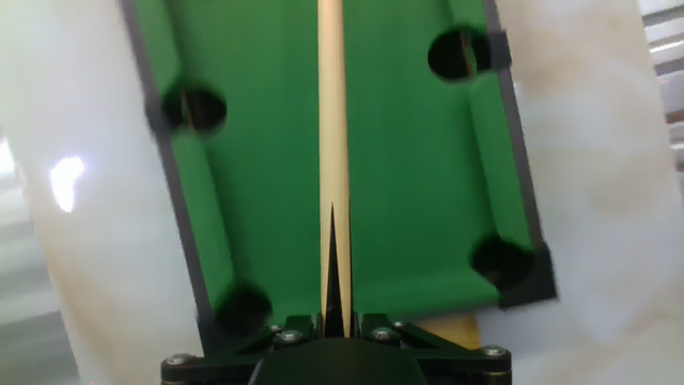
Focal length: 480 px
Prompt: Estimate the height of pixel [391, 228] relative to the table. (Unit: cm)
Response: 5.8

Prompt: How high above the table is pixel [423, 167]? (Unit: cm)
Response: 5.7

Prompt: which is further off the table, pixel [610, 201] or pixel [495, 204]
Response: pixel [495, 204]

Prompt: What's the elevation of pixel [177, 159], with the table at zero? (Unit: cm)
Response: 7.5

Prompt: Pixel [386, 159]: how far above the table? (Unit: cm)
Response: 5.6

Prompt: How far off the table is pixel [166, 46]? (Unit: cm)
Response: 7.0

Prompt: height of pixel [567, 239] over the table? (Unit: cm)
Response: 0.0

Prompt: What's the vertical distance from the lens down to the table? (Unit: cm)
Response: 38.4

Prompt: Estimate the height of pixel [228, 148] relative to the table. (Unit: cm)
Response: 5.8

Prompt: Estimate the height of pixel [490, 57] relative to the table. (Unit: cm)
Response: 7.1

